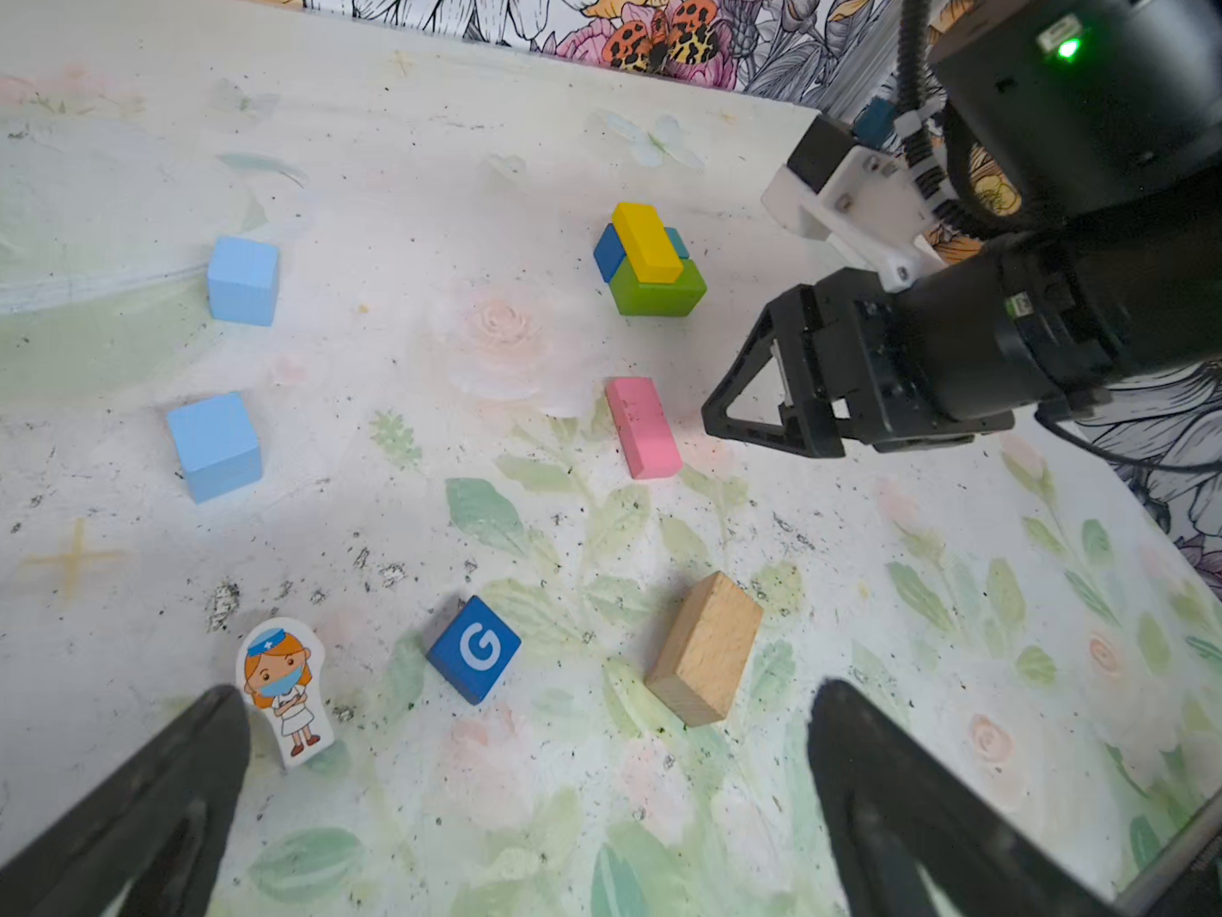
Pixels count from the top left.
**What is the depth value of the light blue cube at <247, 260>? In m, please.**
I'd estimate 0.300m.

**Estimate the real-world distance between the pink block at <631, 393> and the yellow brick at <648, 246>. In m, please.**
0.104m

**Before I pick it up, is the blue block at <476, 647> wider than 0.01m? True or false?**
True.

